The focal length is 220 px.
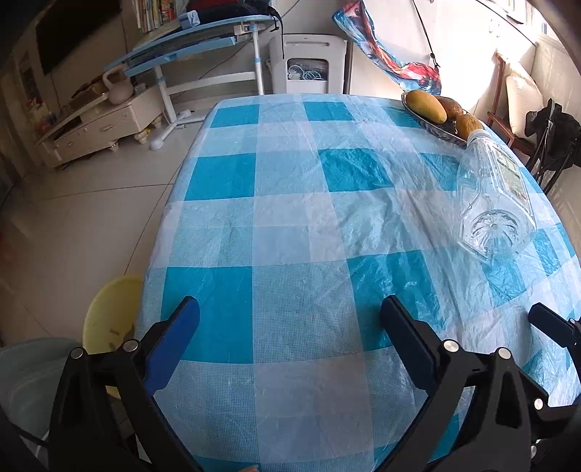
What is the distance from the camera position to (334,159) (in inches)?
7.21

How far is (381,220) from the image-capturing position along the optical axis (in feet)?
0.474

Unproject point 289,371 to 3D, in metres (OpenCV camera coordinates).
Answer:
(0.000, 0.065, 0.094)

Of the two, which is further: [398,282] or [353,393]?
[398,282]

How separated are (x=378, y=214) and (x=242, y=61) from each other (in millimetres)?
1321

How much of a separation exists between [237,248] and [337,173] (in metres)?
0.099

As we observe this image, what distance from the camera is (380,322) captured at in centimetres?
10.6

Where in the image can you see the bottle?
[494, 196]

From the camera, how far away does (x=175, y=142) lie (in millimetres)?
1031

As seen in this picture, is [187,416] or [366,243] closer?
[187,416]

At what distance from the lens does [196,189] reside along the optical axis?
0.539ft

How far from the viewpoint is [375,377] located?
89 millimetres

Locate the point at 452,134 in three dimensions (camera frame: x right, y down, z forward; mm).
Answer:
(218, -135, 217)

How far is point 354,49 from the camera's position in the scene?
2.390 ft

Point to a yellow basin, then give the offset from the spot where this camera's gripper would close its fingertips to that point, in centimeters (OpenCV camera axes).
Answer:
[109, 312], offset (-34.6, 11.3, 17.8)

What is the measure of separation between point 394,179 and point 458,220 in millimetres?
65

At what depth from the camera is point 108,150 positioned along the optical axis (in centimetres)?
112.3

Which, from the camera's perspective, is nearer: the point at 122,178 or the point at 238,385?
the point at 238,385

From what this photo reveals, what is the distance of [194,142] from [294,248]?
6.38 inches
